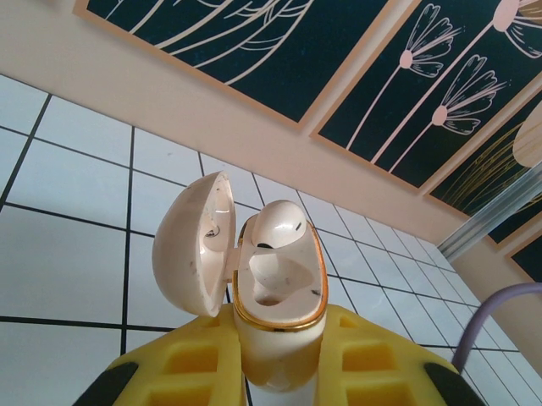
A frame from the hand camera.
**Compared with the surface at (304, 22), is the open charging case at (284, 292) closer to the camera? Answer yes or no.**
Yes

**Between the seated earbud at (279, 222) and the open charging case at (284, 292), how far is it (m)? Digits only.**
0.019

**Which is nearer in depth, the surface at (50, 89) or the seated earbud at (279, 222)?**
seated earbud at (279, 222)

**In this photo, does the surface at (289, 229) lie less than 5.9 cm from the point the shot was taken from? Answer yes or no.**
No

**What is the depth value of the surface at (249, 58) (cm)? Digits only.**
44.2

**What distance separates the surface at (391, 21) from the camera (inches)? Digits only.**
18.1

